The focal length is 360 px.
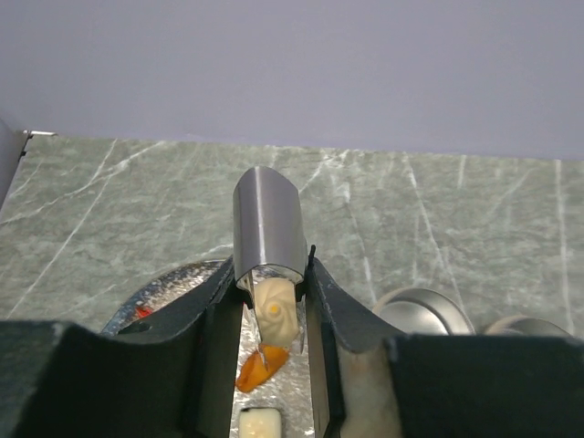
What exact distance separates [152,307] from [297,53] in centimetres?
32.5

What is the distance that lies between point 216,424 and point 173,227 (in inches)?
15.40

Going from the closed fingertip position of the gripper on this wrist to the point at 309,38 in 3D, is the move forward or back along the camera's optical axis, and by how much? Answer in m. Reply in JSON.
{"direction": "forward", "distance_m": 0.228}

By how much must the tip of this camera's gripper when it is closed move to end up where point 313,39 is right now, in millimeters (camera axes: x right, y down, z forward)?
(30, -211, 229)

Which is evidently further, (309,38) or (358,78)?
(358,78)

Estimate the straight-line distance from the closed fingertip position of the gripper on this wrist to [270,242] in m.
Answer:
0.032

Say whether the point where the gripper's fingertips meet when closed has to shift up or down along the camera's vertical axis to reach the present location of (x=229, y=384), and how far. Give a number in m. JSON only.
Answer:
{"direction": "down", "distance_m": 0.030}

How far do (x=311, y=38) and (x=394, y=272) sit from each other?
0.288 metres

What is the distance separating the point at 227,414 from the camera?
10.0 centimetres

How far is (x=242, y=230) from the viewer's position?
12.4 centimetres

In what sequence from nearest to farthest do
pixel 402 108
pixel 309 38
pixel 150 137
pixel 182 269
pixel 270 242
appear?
1. pixel 270 242
2. pixel 309 38
3. pixel 182 269
4. pixel 402 108
5. pixel 150 137

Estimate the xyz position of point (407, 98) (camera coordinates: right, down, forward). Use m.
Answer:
(0.146, -0.154, 0.446)

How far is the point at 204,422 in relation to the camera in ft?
0.255

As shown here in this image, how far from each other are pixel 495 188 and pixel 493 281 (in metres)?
0.143

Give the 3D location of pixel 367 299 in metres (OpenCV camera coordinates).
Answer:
(0.092, 0.095, 0.431)

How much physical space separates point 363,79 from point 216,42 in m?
0.173

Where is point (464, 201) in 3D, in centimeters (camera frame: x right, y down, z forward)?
(24.4, -2.8, 49.9)

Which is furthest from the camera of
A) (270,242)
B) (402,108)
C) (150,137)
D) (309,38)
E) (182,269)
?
(150,137)

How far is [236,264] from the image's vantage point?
4.76 inches

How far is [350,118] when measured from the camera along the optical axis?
0.476 meters

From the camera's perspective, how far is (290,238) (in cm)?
12.4

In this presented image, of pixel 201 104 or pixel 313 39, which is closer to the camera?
pixel 313 39

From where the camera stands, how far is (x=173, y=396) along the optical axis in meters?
0.059

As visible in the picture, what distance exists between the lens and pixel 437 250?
464mm

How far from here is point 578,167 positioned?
537mm
